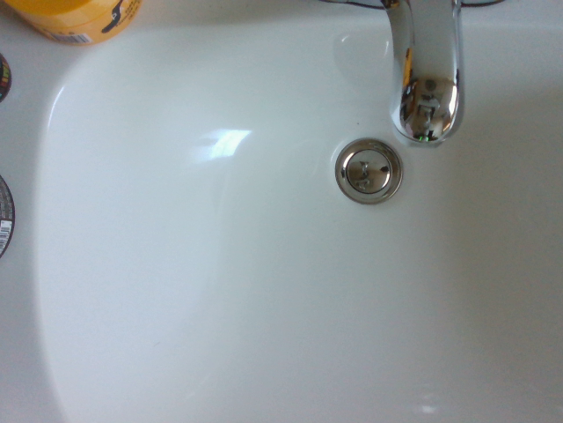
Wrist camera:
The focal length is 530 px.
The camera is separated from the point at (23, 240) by 29.5 centimetres.
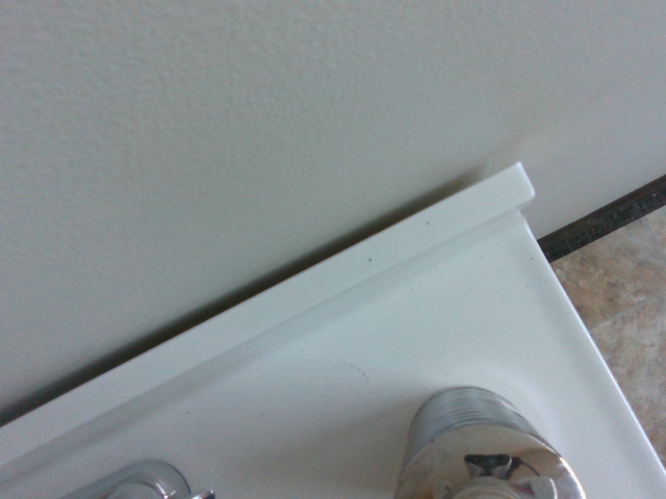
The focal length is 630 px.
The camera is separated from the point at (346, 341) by 34.8 centimetres.
